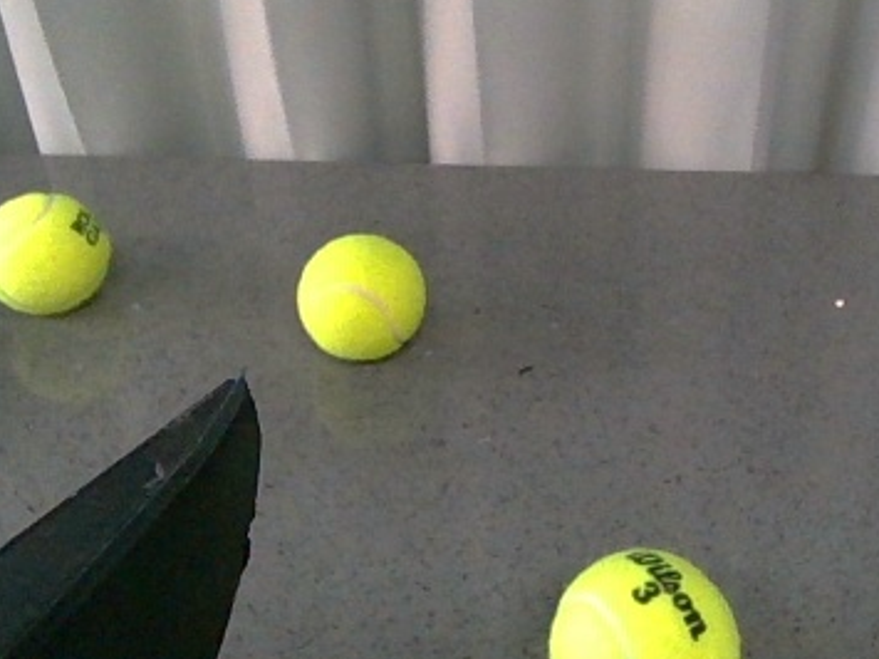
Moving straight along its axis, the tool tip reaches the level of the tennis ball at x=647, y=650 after thirteen centimetres.
